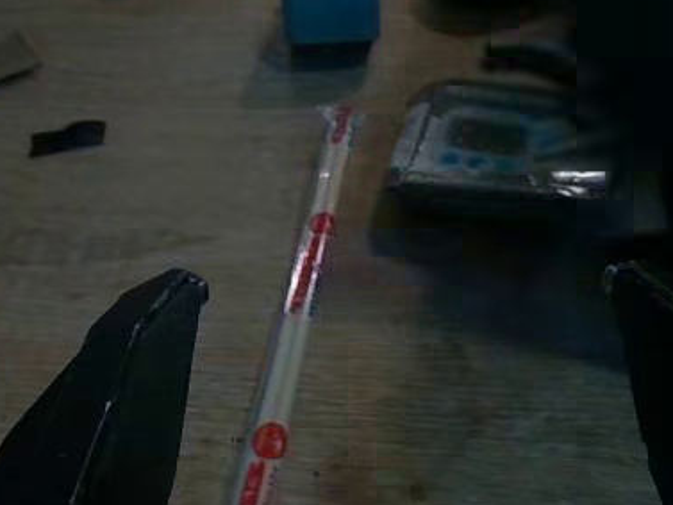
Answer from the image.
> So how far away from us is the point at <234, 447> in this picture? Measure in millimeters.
216 mm or so.
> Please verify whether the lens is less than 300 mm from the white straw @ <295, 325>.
yes
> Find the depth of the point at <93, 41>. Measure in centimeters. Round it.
It's roughly 38 cm from the lens.
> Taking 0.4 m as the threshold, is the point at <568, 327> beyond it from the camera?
no
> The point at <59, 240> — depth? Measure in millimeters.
About 276 mm.
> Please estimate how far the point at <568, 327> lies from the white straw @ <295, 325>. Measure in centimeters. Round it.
Looks like 9 cm.
